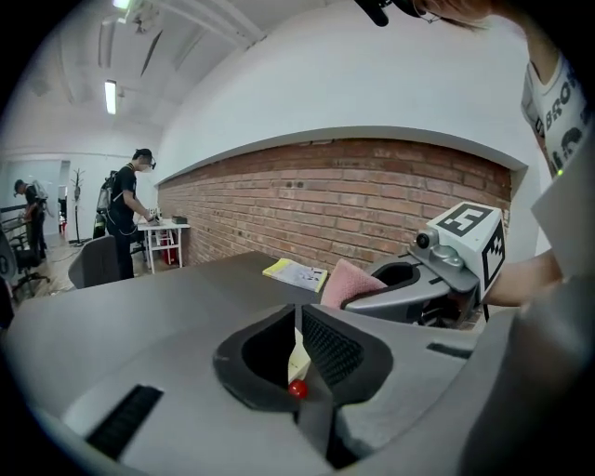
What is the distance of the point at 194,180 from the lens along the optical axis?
4.706 ft

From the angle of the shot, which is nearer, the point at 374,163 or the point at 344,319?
the point at 344,319

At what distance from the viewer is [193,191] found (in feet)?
4.765

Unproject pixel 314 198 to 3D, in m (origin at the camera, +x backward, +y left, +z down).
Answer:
(-0.714, -0.082, -0.198)

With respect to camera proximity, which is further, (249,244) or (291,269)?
(249,244)

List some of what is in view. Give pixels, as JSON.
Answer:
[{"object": "small red bead", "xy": [296, 390]}]

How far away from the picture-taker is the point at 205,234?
4.368ft

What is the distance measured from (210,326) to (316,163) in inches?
31.71

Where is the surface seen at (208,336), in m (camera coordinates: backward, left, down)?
(-0.262, 0.217, 0.241)

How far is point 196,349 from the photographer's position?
21.7 cm

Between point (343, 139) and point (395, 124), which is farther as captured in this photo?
point (343, 139)

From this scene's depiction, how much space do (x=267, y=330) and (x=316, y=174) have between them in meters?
0.739

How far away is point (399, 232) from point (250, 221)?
891 mm

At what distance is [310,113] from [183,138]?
2.031 m

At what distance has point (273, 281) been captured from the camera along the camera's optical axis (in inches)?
22.86

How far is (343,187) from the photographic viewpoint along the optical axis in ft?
2.092

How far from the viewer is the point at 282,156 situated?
787 mm

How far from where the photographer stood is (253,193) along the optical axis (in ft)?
3.046
